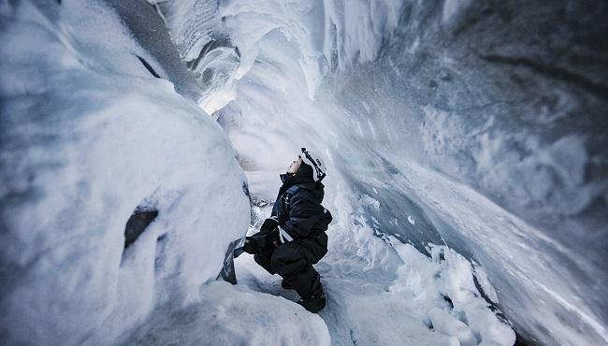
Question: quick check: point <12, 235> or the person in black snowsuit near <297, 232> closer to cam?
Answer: point <12, 235>

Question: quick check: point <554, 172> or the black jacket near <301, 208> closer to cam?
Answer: point <554, 172>

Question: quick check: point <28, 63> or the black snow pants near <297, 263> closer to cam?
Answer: point <28, 63>

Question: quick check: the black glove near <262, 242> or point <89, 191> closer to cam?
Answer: point <89, 191>

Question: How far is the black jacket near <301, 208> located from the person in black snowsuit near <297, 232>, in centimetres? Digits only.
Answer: 18.5

